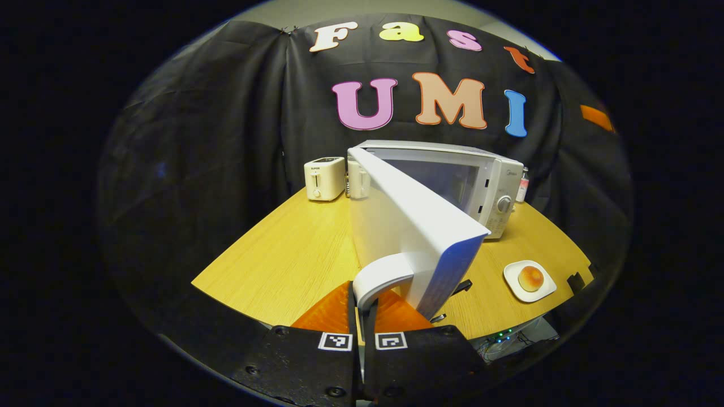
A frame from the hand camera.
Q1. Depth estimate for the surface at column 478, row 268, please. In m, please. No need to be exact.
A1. 0.31 metres

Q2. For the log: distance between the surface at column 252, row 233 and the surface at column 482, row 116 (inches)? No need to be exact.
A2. 41 inches

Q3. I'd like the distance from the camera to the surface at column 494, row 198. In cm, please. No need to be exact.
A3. 34 centimetres

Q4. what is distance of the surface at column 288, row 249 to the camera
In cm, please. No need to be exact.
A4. 39 centimetres

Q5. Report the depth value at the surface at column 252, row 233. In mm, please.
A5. 450 millimetres

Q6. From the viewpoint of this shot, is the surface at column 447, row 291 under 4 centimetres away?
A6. No

